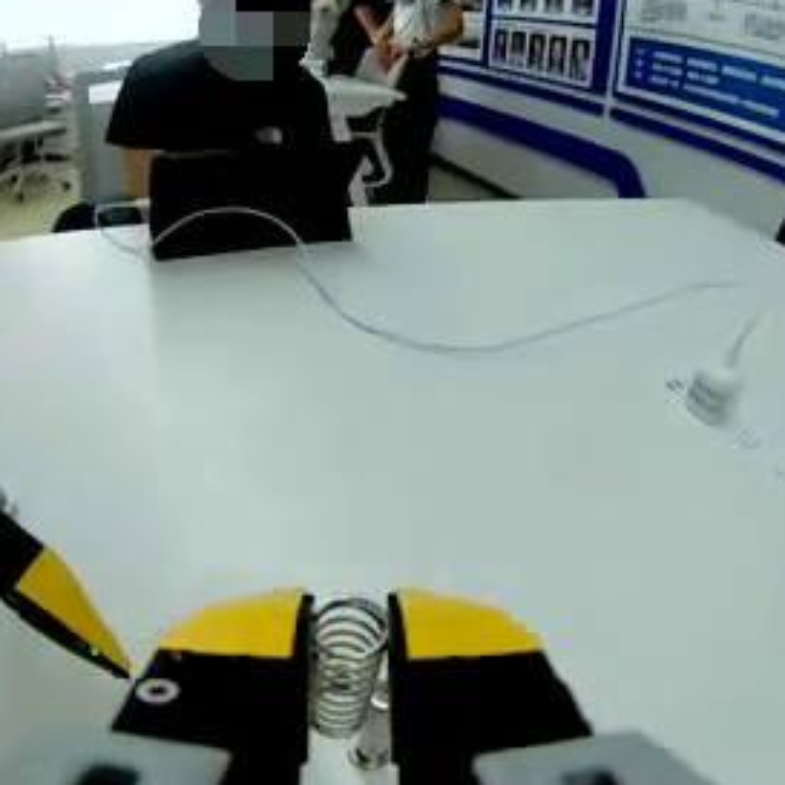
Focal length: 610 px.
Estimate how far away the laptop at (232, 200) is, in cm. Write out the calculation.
True size ≈ 21.4 cm
Edge pixels: (152, 208), (346, 189)
Size in pixels = sqrt((346 - 152)^2 + (208 - 189)^2) = 195 px
Depth = focal length * true size / size in pixels = 610 * 21.4 / 195 = 66.9 cm
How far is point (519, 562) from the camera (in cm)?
29.2
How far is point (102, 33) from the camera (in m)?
3.89
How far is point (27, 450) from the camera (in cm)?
34.2
